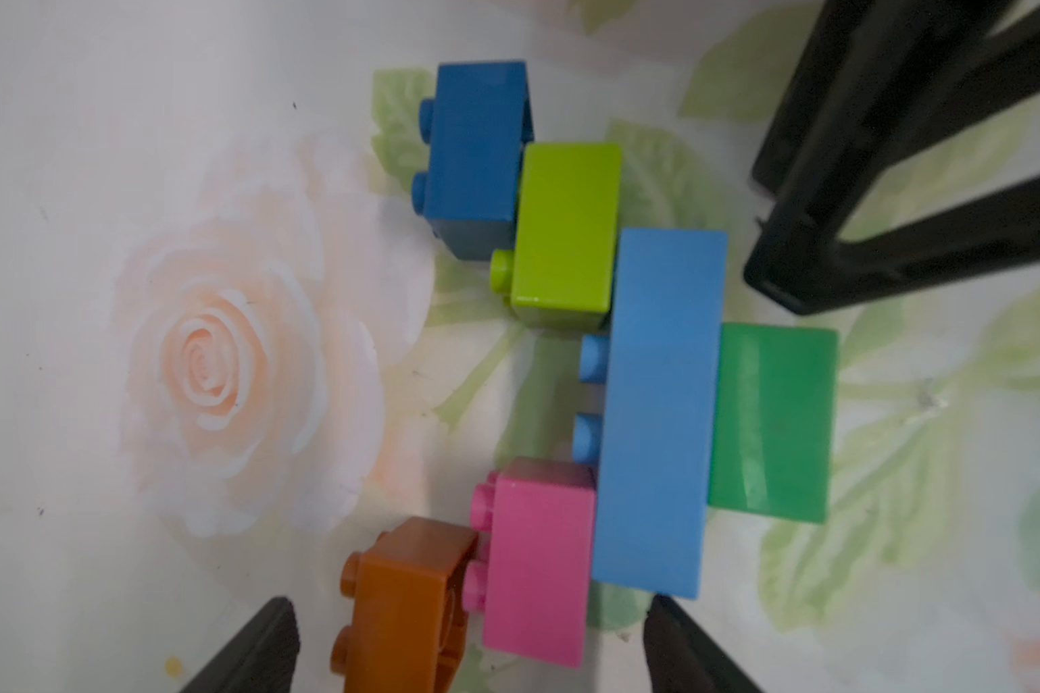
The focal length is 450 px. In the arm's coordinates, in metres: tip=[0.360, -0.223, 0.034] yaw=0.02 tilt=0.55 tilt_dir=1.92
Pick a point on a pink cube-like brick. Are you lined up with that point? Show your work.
Pink cube-like brick: at (534, 558)
Where the gripper would land: (474, 624)
Offset right in the image ≈ 0.013 m
Offset up in the image ≈ 0.014 m
Image right, in the arm's axes = (cos(yaw), sin(yaw)) = (cos(0.02), sin(0.02)) = (1.000, 0.020)
Image up, in the arm's axes = (-sin(yaw), cos(yaw)) = (-0.020, 1.000)
Move = offset right × image right + offset up × image up = 0.013 × (1.000, 0.020) + 0.014 × (-0.020, 1.000) = (0.013, 0.014) m
New position = tip + move = (0.360, -0.223) + (0.013, 0.014) = (0.373, -0.209) m
Length of the move = √(0.013² + 0.014²) = 0.019 m
Lined up (within 0.02 m)? 0.019 < 0.02, so yes
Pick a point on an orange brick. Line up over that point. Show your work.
Orange brick: at (402, 627)
Where the gripper would land: (474, 624)
Offset right in the image ≈ -0.016 m
Offset up in the image ≈ -0.001 m
Image right, in the arm's axes = (cos(yaw), sin(yaw)) = (cos(0.02), sin(0.02)) = (1.000, 0.020)
Image up, in the arm's axes = (-sin(yaw), cos(yaw)) = (-0.020, 1.000)
Move = offset right × image right + offset up × image up = -0.016 × (1.000, 0.020) + (-0.001) × (-0.020, 1.000) = (-0.016, -0.001) m
New position = tip + move = (0.360, -0.223) + (-0.016, -0.001) = (0.344, -0.224) m
Length of the move = √((-0.016)² + (-0.001)²) = 0.016 m
Lined up before the move (within 0.02 m)? 0.016 < 0.02, so yes
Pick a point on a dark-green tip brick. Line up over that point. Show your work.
Dark-green tip brick: at (769, 423)
Where the gripper would land: (474, 624)
Offset right in the image ≈ 0.057 m
Offset up in the image ≈ 0.040 m
Image right, in the arm's axes = (cos(yaw), sin(yaw)) = (cos(0.02), sin(0.02)) = (1.000, 0.020)
Image up, in the arm's axes = (-sin(yaw), cos(yaw)) = (-0.020, 1.000)
Move = offset right × image right + offset up × image up = 0.057 × (1.000, 0.020) + 0.040 × (-0.020, 1.000) = (0.056, 0.041) m
New position = tip + move = (0.360, -0.223) + (0.056, 0.041) = (0.416, -0.182) m
Length of the move = √(0.056² + 0.041²) = 0.069 m
Lined up before the move (within 0.02 m)? 0.069 ≥ 0.02, so no
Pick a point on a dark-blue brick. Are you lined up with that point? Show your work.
Dark-blue brick: at (476, 152)
Where the gripper would land: (474, 624)
Offset right in the image ≈ 0.001 m
Offset up in the image ≈ 0.095 m
Image right, in the arm's axes = (cos(yaw), sin(yaw)) = (cos(0.02), sin(0.02)) = (1.000, 0.020)
Image up, in the arm's axes = (-sin(yaw), cos(yaw)) = (-0.020, 1.000)
Move = offset right × image right + offset up × image up = 0.001 × (1.000, 0.020) + 0.095 × (-0.020, 1.000) = (-0.001, 0.095) m
New position = tip + move = (0.360, -0.223) + (-0.001, 0.095) = (0.359, -0.128) m
Length of the move = √((-0.001)² + 0.095²) = 0.095 m
Lined up (within 0.02 m)? 0.095 ≥ 0.02, so no
